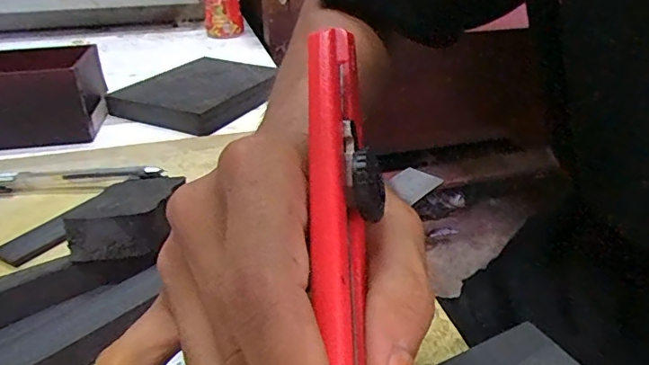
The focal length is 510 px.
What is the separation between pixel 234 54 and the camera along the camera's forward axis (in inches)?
29.78

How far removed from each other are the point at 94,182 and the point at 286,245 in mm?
273

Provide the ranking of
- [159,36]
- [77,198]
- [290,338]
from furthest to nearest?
[159,36] → [77,198] → [290,338]

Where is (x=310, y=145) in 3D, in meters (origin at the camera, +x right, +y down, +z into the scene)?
(-0.004, -0.011, 0.146)

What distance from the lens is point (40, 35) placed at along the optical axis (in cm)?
94.6

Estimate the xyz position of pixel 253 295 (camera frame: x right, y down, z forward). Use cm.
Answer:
(-1.6, 2.5, 11.3)

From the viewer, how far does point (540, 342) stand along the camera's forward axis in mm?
186

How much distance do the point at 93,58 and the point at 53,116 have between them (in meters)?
0.07

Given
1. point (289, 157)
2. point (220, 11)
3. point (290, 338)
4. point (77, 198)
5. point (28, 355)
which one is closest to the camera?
point (290, 338)

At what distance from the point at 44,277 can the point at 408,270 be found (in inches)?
7.18

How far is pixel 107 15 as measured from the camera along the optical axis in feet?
2.91

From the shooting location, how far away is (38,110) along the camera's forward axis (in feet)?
1.44

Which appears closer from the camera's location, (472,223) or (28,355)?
(28,355)

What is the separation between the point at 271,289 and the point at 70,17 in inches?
37.26

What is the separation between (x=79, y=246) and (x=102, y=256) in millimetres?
12

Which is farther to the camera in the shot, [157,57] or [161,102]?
[157,57]

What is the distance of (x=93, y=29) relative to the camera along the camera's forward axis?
94.6 centimetres

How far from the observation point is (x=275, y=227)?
0.13 metres

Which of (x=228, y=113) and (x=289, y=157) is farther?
(x=228, y=113)

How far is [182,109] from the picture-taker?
1.491 ft

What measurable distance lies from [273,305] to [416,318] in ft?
0.15

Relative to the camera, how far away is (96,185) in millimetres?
351

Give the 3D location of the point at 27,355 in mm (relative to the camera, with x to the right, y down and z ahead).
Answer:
(-117, 68, 199)
